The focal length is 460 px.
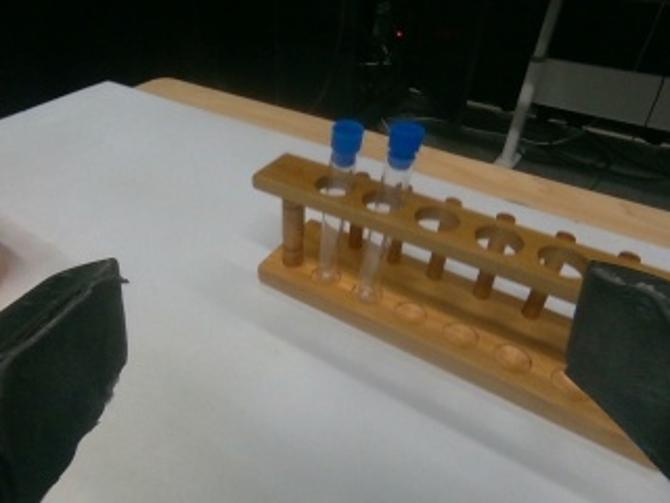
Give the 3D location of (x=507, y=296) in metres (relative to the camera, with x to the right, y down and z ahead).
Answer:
(0.108, 0.028, 0.296)

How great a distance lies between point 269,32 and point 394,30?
70.5 centimetres

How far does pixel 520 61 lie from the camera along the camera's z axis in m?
1.937

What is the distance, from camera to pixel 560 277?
0.676 feet

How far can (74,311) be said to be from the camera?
6.5 centimetres

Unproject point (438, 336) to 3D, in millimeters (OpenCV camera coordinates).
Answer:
(59, 49, 267)

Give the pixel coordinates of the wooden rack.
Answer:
(440, 269)

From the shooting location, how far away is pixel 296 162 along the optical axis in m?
0.274

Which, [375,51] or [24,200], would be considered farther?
[375,51]

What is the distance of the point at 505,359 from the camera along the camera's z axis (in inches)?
10.12

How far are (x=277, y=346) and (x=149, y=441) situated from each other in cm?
8.6

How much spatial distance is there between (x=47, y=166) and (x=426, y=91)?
5.936 ft

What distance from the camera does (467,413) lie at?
24.6 cm

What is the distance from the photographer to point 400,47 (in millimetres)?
2002

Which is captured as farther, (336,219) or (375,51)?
(375,51)

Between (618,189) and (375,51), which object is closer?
(618,189)

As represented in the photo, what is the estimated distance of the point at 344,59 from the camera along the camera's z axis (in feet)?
5.047

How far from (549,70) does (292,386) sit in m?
1.612
